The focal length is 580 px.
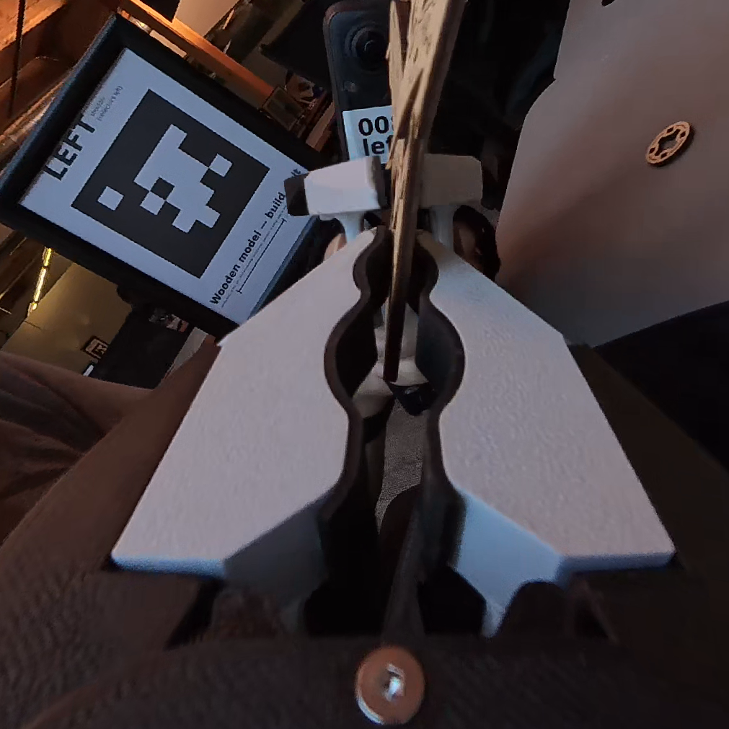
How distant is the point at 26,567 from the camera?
2.76 inches

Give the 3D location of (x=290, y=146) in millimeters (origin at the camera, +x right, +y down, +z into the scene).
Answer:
(-86, -259, 652)

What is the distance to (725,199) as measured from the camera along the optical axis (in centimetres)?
19.4

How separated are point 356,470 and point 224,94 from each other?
649mm

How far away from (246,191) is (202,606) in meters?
0.642

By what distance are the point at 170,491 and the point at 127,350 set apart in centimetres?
315.3

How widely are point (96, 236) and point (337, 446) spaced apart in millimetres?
634

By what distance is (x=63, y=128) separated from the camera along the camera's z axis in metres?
0.593

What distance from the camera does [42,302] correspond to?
16.571 feet

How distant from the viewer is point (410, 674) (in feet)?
0.185

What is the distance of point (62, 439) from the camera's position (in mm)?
387

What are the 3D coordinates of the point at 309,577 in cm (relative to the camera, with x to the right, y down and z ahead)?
(-0.6, 2.5, 7.7)

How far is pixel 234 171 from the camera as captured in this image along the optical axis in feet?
2.118

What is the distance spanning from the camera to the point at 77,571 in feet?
0.227

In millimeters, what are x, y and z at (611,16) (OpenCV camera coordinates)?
(182, -258, 384)

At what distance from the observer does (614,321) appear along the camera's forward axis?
215mm
